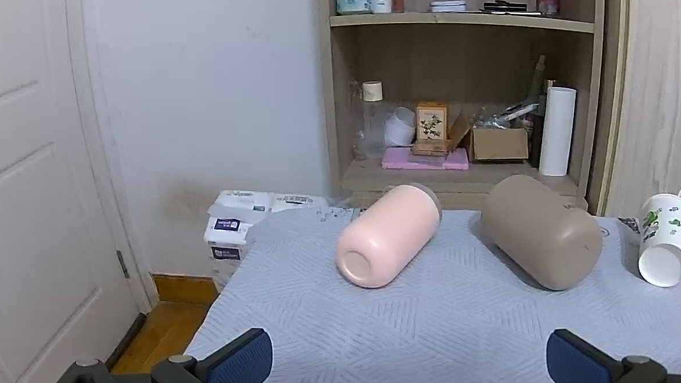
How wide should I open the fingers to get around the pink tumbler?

Probably around 57 mm.

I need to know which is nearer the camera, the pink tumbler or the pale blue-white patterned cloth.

the pale blue-white patterned cloth

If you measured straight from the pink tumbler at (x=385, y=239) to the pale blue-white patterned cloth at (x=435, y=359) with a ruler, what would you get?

It comes to 108 mm.

